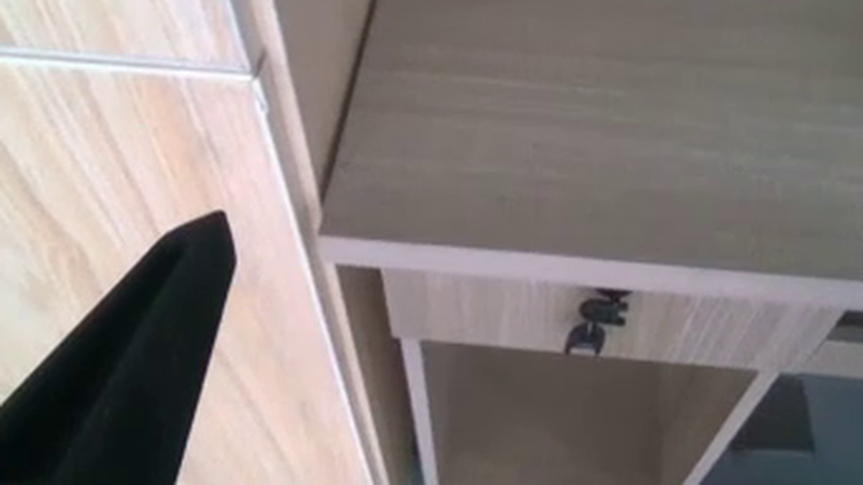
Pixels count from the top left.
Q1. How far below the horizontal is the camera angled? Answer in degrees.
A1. 55

